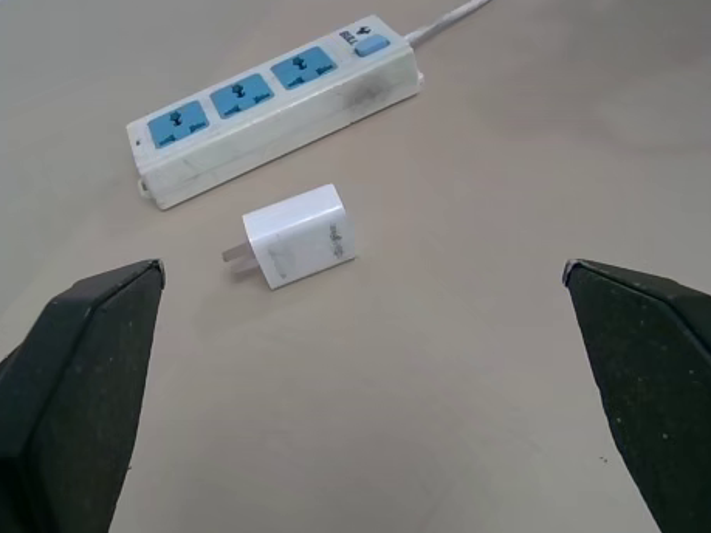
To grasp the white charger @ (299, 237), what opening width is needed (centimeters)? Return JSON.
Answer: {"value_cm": 4.0}
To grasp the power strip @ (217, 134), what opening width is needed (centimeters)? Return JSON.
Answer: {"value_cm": 5.9}
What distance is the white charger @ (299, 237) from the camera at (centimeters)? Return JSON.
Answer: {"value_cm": 29.2}
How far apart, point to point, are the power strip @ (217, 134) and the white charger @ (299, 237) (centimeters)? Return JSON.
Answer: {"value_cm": 9.8}
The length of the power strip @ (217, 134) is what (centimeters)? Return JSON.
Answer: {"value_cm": 17.6}
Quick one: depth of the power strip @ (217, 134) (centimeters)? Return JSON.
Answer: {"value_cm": 35.4}
